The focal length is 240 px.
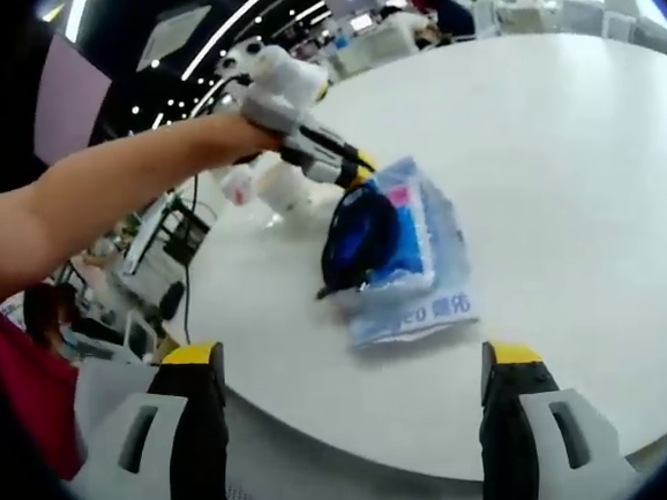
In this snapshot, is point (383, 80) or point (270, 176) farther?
point (383, 80)

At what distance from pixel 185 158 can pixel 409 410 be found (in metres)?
0.286

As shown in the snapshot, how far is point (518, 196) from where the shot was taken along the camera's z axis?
0.187 m

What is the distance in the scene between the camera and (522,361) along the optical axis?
2.77 inches

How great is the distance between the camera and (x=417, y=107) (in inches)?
15.93

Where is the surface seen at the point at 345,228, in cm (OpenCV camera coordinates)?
(1.2, -2.1, 24.3)

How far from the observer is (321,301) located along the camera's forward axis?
0.253 metres

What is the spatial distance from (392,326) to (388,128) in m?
0.373

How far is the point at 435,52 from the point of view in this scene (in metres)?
0.653

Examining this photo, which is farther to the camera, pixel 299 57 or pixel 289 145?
pixel 299 57

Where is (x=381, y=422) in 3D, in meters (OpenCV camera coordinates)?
(0.033, 0.130, 0.148)

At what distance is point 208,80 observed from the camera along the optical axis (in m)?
3.744

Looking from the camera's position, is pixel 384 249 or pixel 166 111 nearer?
pixel 384 249

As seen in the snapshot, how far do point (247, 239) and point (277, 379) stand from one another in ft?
0.947

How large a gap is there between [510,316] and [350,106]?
672mm

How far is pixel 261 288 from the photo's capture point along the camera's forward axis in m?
0.325

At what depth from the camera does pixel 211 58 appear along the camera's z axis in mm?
3508

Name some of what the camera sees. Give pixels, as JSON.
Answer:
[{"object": "white table", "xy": [553, 141]}]
